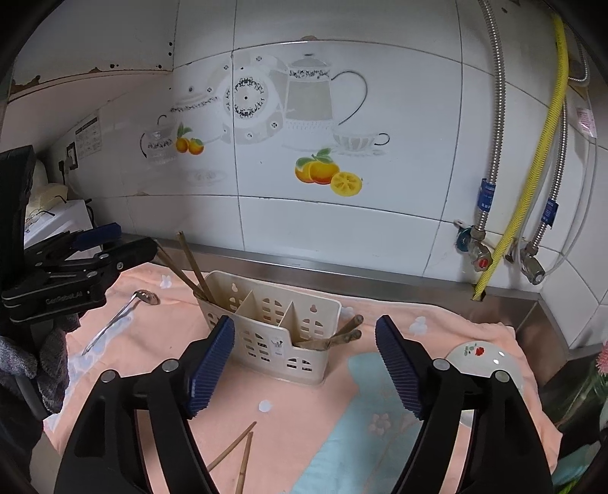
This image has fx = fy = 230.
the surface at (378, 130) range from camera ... 26.8 cm
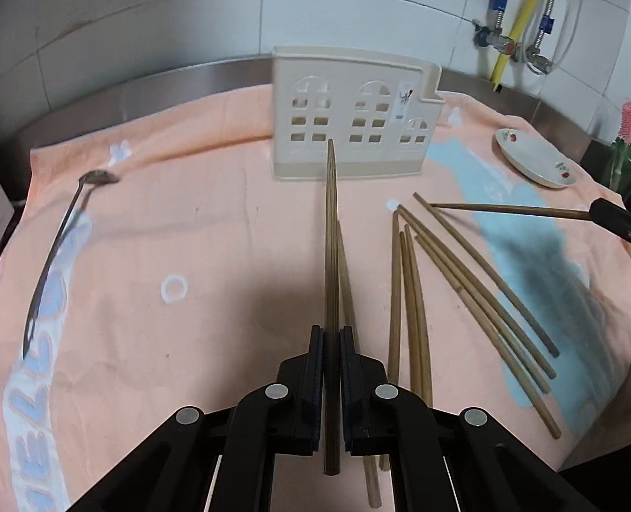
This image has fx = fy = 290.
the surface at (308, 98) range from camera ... 24.3 cm
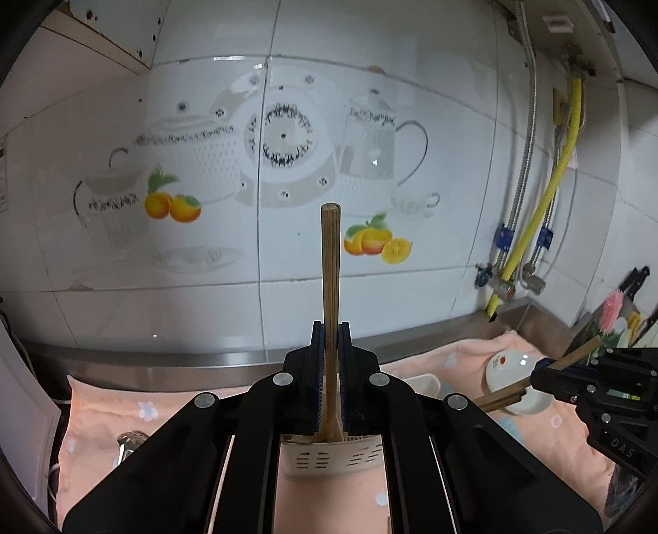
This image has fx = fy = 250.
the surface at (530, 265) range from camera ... 40.6 cm
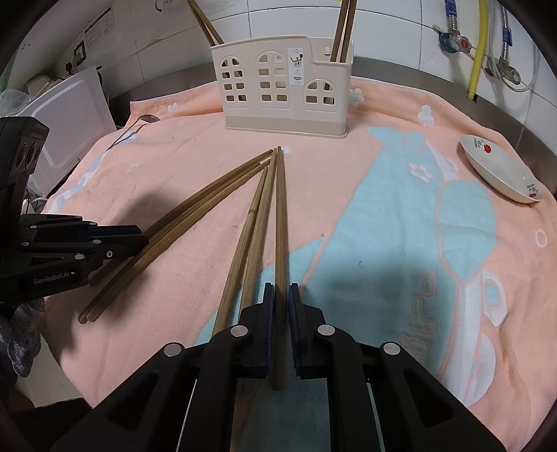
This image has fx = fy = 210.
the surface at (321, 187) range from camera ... 19.2 cm
